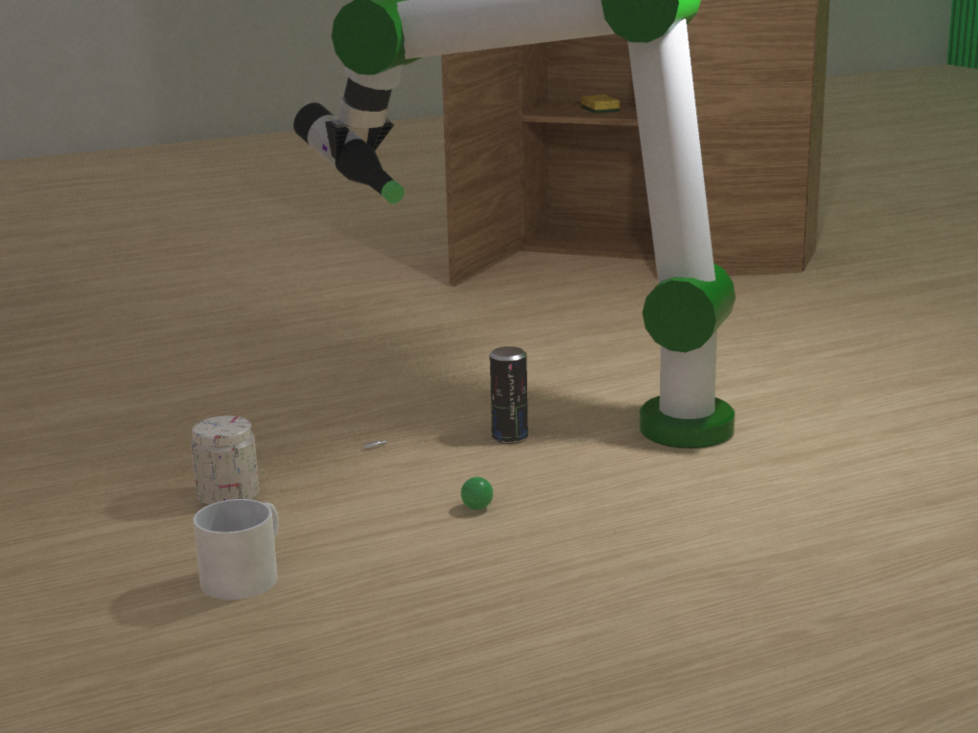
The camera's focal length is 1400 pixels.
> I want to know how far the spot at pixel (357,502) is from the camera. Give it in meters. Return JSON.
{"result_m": 1.85}
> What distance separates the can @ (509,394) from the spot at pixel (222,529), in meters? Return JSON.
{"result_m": 0.50}
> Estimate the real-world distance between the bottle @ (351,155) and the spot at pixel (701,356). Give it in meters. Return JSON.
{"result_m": 0.60}
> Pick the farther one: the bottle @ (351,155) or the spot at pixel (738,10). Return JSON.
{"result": "spot at pixel (738,10)"}
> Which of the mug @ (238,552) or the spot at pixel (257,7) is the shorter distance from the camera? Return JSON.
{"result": "mug @ (238,552)"}
